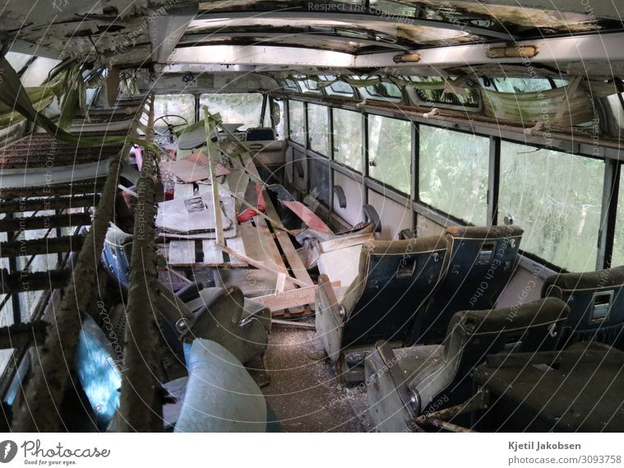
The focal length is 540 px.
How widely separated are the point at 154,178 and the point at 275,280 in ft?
9.69

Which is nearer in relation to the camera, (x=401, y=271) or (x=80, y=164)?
(x=80, y=164)

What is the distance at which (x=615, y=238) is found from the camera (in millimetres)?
3021

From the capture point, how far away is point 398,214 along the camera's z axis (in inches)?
235

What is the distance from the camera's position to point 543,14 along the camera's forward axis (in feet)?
7.17

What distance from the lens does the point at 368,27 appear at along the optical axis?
10.3 feet

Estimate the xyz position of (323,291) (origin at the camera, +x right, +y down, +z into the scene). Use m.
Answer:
(0.07, 0.37, 3.55)

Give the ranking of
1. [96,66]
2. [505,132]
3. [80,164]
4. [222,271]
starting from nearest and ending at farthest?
[80,164] → [96,66] → [505,132] → [222,271]

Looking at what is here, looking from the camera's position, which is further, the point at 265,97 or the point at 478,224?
the point at 265,97

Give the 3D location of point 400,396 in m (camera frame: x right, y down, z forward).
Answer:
(0.40, 0.73, 2.45)

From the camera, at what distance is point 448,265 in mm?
3131

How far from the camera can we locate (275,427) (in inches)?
69.4

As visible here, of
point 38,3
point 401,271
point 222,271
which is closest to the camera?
point 38,3

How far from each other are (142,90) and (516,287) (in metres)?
5.43

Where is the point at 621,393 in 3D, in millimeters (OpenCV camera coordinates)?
(1081, 558, 1909)

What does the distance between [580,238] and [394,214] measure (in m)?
2.85

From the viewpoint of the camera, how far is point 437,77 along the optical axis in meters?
4.24

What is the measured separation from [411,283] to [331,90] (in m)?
5.01

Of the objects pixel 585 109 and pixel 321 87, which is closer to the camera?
pixel 585 109

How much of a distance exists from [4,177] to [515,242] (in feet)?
8.51

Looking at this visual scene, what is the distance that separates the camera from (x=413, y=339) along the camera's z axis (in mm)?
3473

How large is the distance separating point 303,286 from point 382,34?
90.3 inches

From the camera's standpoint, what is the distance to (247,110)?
33.6 feet
